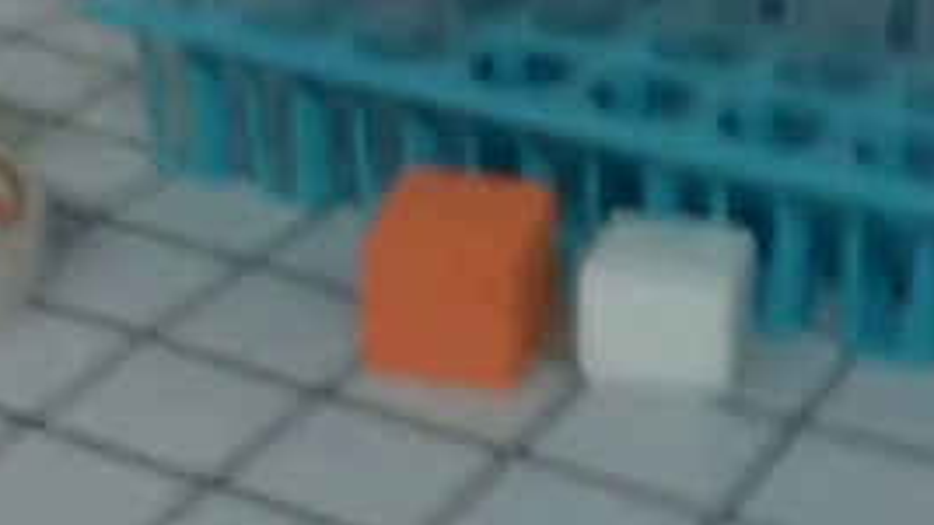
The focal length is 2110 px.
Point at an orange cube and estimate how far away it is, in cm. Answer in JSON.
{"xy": [460, 246], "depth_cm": 43.9}
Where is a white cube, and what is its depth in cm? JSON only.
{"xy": [662, 295], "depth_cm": 44.1}
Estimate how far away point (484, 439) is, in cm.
43.8
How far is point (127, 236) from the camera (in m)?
0.513
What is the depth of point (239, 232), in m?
0.513
